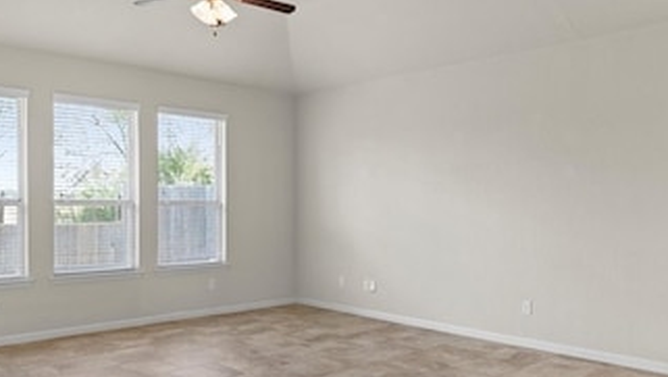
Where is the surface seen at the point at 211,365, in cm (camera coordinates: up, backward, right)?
(-146, -508, -101)

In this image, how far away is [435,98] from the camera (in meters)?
6.70

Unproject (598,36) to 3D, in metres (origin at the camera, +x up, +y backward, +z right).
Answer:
(1.29, -5.45, 2.25)

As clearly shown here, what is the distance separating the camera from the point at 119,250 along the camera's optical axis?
6.67 metres

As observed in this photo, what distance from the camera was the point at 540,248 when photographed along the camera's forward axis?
5815 millimetres

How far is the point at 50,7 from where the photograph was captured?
5.43 meters

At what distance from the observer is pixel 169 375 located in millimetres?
4764

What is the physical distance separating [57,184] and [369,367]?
359cm

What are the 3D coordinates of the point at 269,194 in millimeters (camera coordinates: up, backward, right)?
(-88, -8015, -834)

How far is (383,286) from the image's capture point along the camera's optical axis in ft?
23.5

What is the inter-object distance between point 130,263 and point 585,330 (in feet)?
15.1

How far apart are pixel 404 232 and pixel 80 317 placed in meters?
3.54

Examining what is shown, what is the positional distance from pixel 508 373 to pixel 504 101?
2.61 metres

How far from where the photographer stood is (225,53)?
22.6 feet

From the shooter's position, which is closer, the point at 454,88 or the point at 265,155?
the point at 454,88

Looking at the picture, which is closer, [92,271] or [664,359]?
[664,359]

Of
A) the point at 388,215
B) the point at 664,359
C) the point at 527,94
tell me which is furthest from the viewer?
the point at 388,215

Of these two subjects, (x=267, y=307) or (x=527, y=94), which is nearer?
(x=527, y=94)

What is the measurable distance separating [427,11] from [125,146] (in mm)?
3460

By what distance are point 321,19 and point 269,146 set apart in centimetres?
208

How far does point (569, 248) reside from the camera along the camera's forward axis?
5621mm

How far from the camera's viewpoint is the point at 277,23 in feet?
22.1

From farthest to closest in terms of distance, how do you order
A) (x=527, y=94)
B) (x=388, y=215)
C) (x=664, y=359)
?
1. (x=388, y=215)
2. (x=527, y=94)
3. (x=664, y=359)
